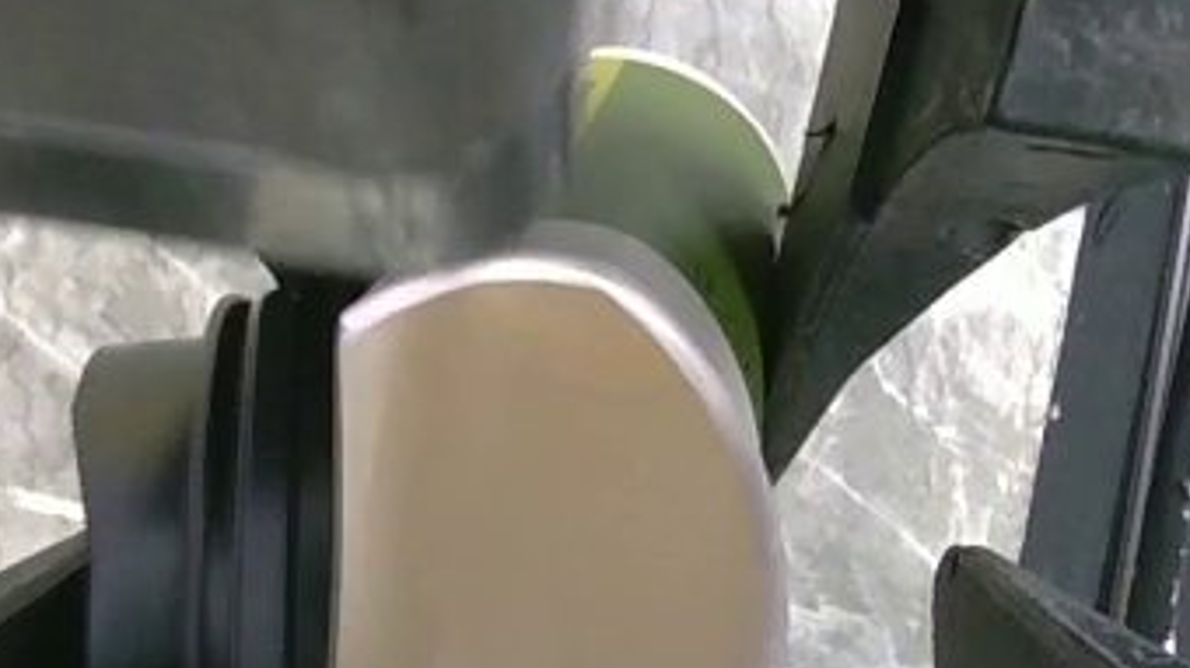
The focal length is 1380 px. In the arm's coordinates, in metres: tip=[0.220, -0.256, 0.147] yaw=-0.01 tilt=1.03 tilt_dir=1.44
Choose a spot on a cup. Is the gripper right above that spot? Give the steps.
Cup: pixel (561, 550)
Where the gripper would land: (527, 574)
Error right in the picture ≈ 0.004 m
Error up in the picture ≈ 0.002 m
Picture right, in the arm's axes = (cos(yaw), sin(yaw)) = (cos(-0.01), sin(-0.01)) = (1.000, -0.010)
Picture up, in the arm's axes = (-sin(yaw), cos(yaw)) = (0.010, 1.000)
Move = error right × picture right + error up × picture up = 0.004 × (1.000, -0.010) + 0.002 × (0.010, 1.000) = (0.004, 0.002) m
Goal = tip + move = (0.220, -0.256) + (0.004, 0.002) = (0.224, -0.254) m
Distance to move = √(0.004² + 0.002²) = 0.004 m
Lined up (within 0.02 m)? 0.004 < 0.02, so yes
